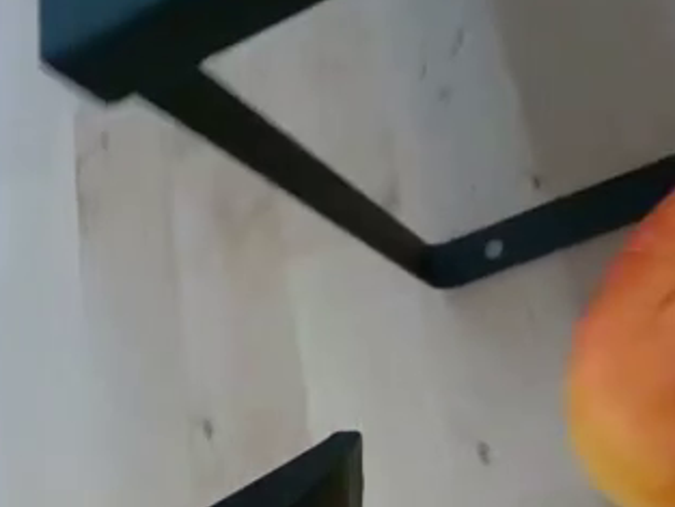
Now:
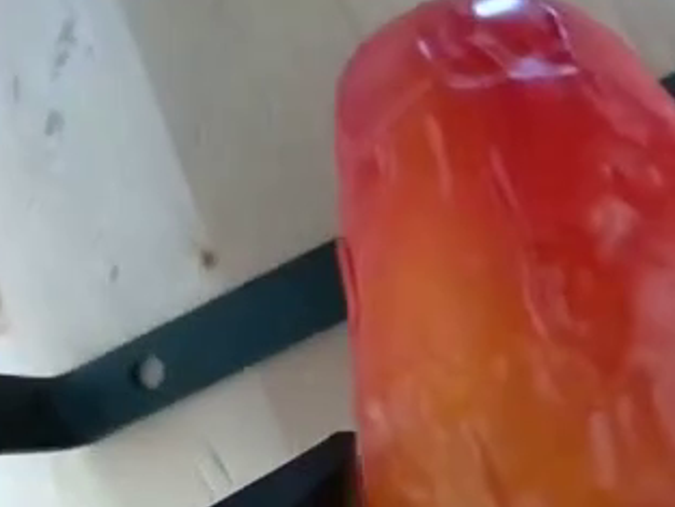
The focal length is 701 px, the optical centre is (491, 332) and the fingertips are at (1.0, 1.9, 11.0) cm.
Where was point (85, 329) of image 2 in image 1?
[454, 219]
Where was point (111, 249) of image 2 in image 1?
[472, 172]
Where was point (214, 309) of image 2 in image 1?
[540, 212]
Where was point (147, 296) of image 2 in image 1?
[495, 202]
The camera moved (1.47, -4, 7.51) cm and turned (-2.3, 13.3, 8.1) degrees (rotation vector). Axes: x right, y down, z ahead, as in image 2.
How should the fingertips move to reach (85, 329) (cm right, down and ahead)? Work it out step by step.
Same point in image 1: (454, 219)
Lens distortion: small
Corrected for the turn = (454, 219) rotated by (2.3, -13.3, -8.1) degrees = (267, 203)
Disparity in x = 267 - 85 = 182 px
Pixels from centre = 267 - 491 = -224 px
Depth = (focal length * move right - pixels from centre * move ahead) / disparity = (701 * 1.47 - (-224) * 7.51) / 182 = (1030.47 - (-1682.24)) / 182 = 2712.71 / 182 = 14.9 cm
Right of the camera = (x - centre x) * depth / focal length = (85 - 491) * 14.9 / 701 = -8.6 cm
Down from the camera = (y - centre y) * depth / focal length = (329 - 332) * 14.9 / 701 = -0.1 cm
Offset = (right, down, depth) - fingertips = (-8.6, -0.1, 14.9) - (1.0, 1.9, 11.0) = (-9.6, -2.0, 3.9) cm
Between the fingers? no
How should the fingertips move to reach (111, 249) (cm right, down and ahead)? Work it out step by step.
Same point in image 1: (472, 172)
Lens distortion: small
Corrected for the turn = (472, 172) rotated by (2.3, -13.3, -8.1) degrees = (279, 152)
Disparity in x = 279 - 111 = 168 px
Pixels from centre = 279 - 491 = -212 px
Depth = (focal length * move right - pixels from centre * move ahead) / disparity = (701 * 1.47 - (-212) * 7.51) / 168 = (1030.47 - (-1592.12)) / 168 = 2622.59 / 168 = 15.6 cm
Right of the camera = (x - centre x) * depth / focal length = (111 - 491) * 15.6 / 701 = -8.5 cm
Down from the camera = (y - centre y) * depth / focal length = (249 - 332) * 15.6 / 701 = -1.8 cm
Offset = (right, down, depth) - fingertips = (-8.5, -1.8, 15.6) - (1.0, 1.9, 11.0) = (-9.5, -3.7, 4.6) cm
Between the fingers? no
